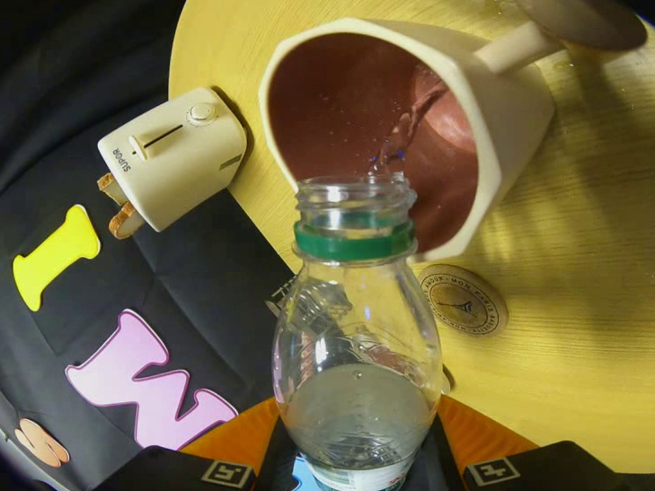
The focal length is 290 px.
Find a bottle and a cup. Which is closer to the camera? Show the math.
Bottle: pixel (356, 363), depth ~ 7.6 cm
Cup: pixel (410, 129), depth ~ 13.6 cm
Depths: 7.6 < 13.6
Closer to the camera: bottle
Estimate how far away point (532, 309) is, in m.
0.212
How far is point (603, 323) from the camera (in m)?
0.163
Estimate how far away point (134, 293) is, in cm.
49.1
